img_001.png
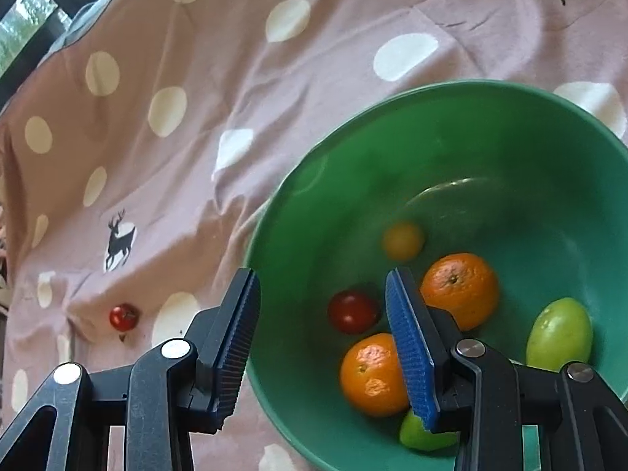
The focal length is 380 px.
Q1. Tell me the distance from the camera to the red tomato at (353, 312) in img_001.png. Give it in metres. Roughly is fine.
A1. ~0.21 meters.

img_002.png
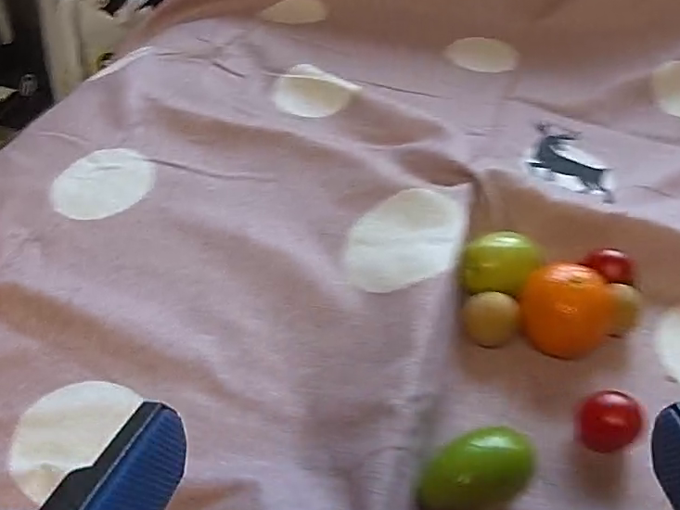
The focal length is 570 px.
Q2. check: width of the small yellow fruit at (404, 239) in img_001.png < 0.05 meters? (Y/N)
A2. Y.

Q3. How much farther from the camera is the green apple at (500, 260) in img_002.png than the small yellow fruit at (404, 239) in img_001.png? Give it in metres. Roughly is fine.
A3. 0.04 meters.

